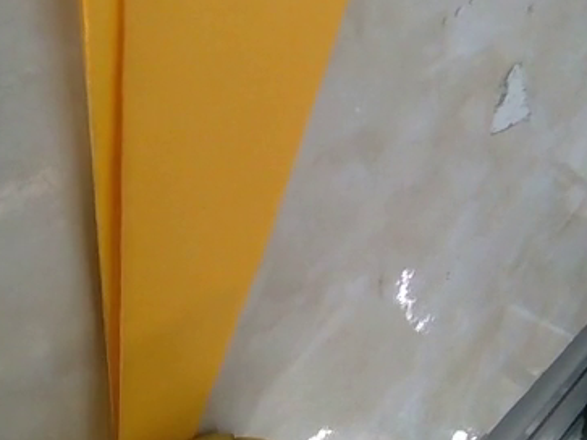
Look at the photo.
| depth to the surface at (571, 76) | 0.145 m |
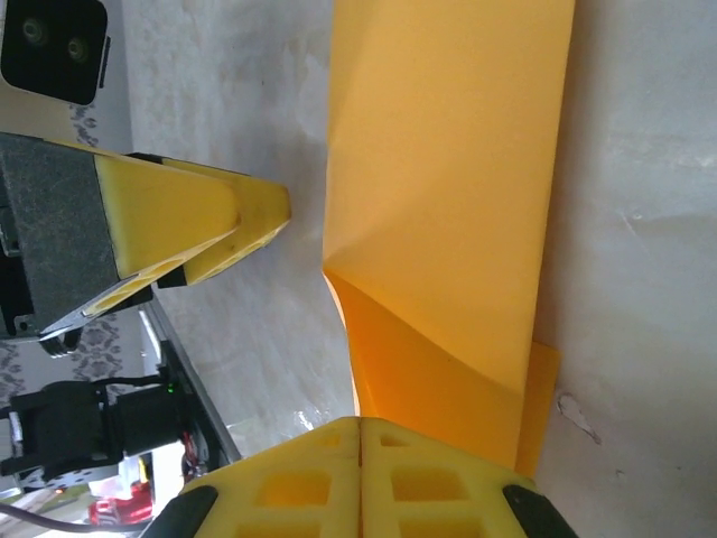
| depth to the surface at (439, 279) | 0.124 m |
